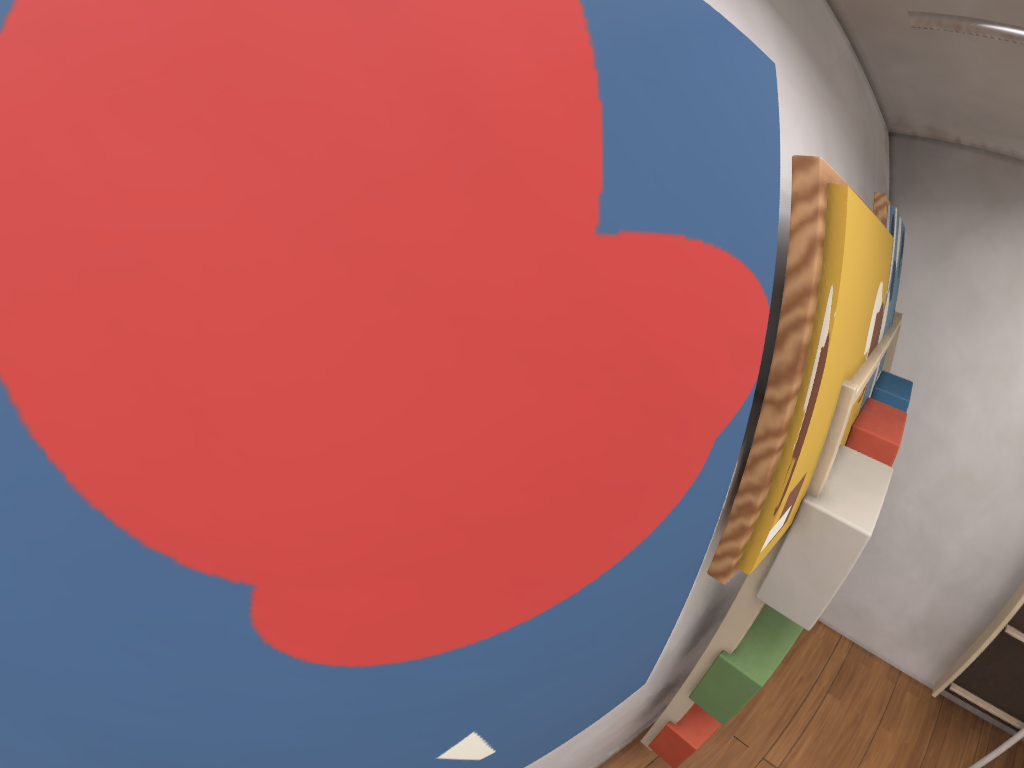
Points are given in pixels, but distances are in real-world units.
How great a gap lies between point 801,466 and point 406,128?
701mm

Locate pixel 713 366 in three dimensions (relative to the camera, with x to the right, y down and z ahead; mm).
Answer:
(126, -11, 234)

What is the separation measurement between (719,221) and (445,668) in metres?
0.292

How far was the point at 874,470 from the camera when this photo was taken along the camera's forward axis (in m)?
0.713

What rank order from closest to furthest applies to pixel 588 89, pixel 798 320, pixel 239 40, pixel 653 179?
1. pixel 239 40
2. pixel 588 89
3. pixel 653 179
4. pixel 798 320

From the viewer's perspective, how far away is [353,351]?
11.2cm

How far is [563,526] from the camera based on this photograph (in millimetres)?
197

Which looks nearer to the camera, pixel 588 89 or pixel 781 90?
pixel 588 89

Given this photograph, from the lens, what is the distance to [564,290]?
0.486 feet

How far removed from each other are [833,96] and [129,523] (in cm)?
130.8

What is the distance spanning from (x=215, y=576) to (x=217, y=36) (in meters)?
0.165

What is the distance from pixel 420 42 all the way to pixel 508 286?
3.38 inches

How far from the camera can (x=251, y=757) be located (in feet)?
0.426

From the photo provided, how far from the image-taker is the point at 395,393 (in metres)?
0.124

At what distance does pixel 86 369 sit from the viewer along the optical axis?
66 mm

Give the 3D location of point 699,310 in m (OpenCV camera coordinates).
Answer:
(0.103, -0.040, 0.205)

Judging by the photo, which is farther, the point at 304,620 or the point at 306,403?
the point at 304,620

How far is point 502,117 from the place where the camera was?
0.111m

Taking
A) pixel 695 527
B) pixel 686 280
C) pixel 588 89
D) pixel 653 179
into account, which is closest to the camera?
pixel 588 89

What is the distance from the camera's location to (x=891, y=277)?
0.886 m

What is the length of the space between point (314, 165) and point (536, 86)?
79mm

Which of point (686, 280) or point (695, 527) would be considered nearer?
point (686, 280)

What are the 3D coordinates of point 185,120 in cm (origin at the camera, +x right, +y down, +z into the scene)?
(-8.2, -6.6, 6.3)
